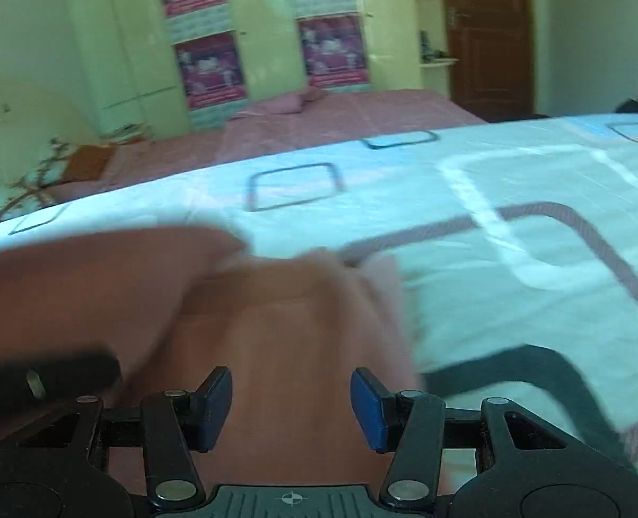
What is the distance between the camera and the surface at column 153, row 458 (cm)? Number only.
6.1
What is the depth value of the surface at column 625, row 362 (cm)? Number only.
18.4
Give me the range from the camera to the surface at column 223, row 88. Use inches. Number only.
87.4
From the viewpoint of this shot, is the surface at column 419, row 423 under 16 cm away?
Yes.
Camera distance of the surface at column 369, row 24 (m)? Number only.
2.077
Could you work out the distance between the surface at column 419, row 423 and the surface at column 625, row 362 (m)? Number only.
0.201
